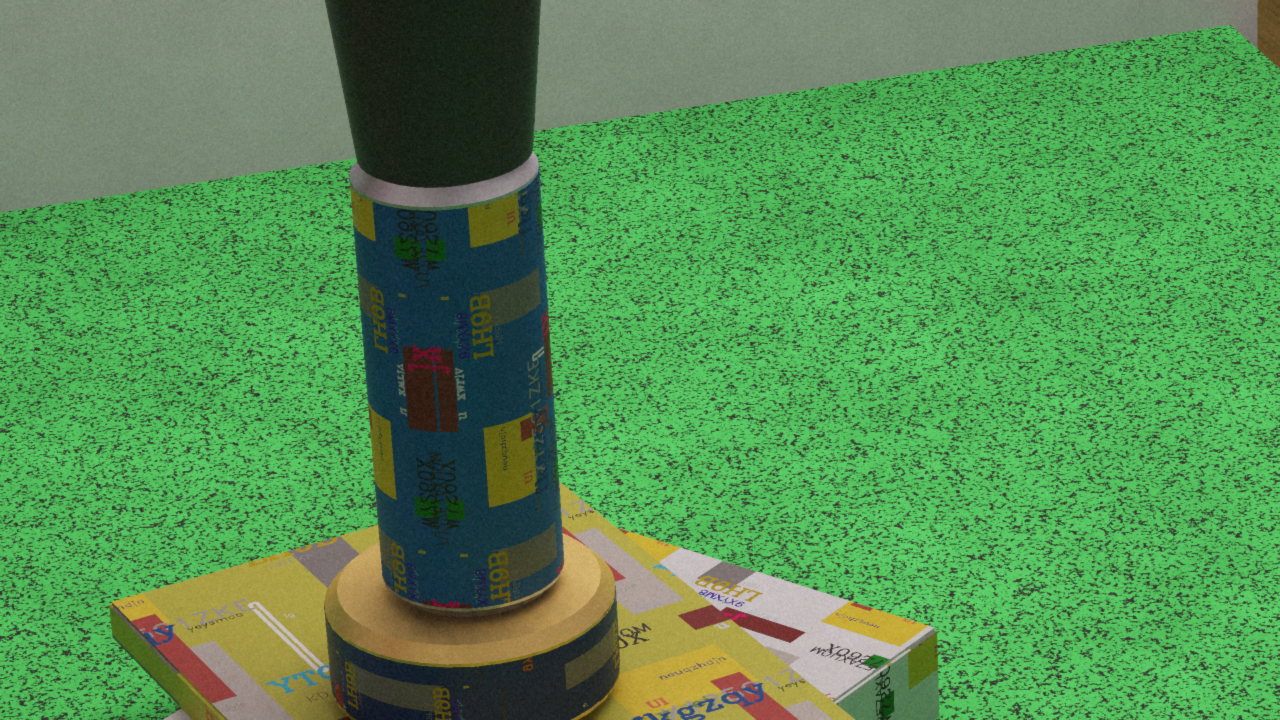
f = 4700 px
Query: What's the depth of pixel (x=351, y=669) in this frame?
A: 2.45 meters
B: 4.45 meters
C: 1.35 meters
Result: C
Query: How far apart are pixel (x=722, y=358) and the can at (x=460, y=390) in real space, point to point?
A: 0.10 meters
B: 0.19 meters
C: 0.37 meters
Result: C
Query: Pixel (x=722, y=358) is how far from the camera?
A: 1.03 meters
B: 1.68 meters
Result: B
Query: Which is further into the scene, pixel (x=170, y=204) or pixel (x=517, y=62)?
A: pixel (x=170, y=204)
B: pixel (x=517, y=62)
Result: A
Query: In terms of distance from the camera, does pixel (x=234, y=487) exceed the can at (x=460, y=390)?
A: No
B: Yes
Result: B
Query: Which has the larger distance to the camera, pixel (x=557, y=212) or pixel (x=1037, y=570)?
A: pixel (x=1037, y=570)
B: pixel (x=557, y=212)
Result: B
